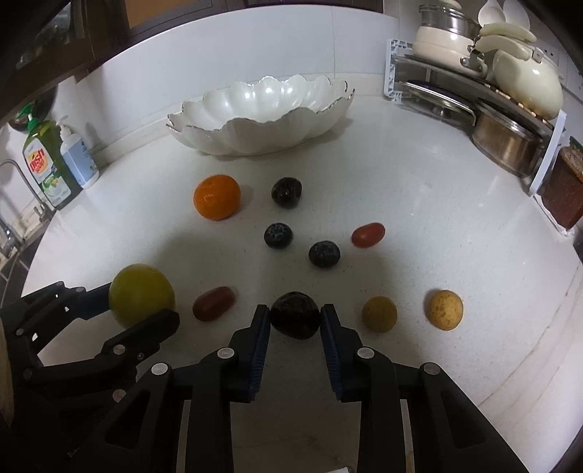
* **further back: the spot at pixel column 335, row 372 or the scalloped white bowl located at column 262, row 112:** The scalloped white bowl located at column 262, row 112.
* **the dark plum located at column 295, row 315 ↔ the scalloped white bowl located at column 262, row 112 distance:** 15 inches.
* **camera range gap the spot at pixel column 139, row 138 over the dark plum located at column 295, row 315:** 10 inches.
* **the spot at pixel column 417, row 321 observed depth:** 5 inches.
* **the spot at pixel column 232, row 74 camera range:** 14 inches.
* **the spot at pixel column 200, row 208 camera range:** 7 inches.
